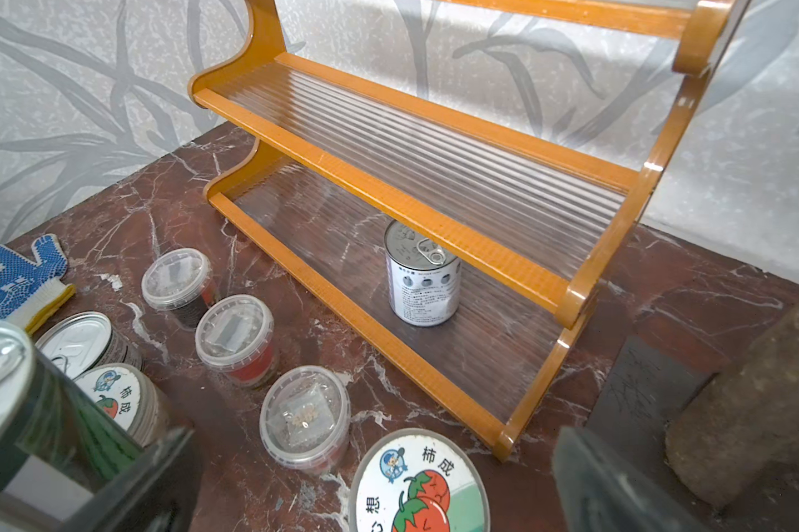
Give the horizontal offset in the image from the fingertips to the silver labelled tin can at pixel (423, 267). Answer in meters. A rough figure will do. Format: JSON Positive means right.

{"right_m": 0.04}

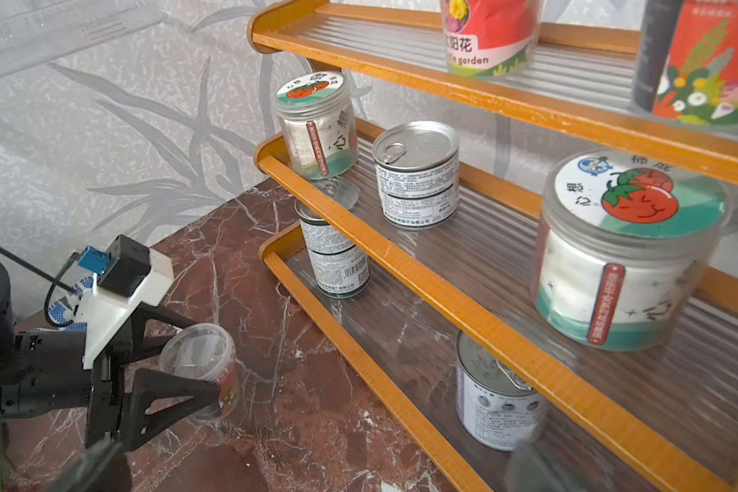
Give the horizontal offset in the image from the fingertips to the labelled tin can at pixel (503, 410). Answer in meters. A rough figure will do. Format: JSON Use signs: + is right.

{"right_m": 0.14}

